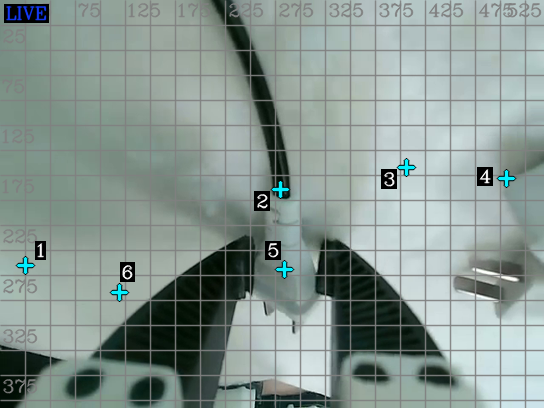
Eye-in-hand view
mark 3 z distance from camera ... 9.4 cm
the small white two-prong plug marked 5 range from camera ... 11.6 cm
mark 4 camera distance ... 9.5 cm
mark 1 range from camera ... 13.3 cm
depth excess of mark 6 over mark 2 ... 4.7 cm
